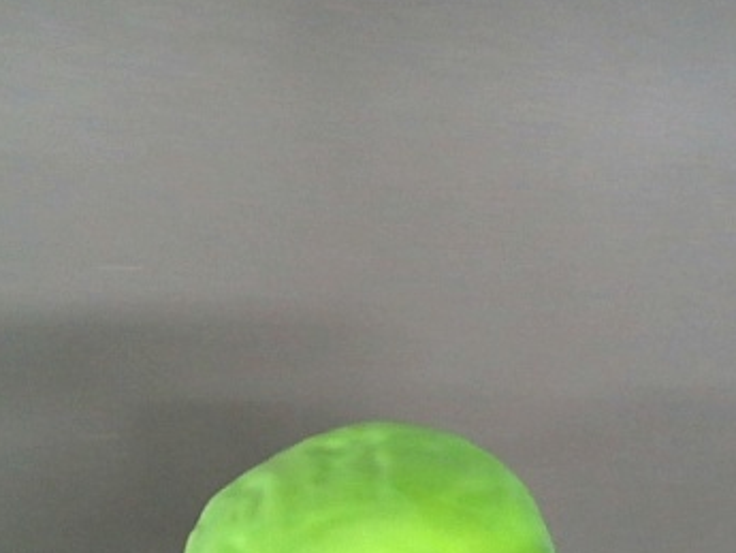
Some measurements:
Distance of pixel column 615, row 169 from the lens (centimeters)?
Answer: 27.8
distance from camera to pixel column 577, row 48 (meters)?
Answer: 0.273
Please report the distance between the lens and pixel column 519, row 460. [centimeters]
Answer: 29.2
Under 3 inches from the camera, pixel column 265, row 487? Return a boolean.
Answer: false
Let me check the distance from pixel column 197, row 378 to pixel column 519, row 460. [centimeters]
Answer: 11.8
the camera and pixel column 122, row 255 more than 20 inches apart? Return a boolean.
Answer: false
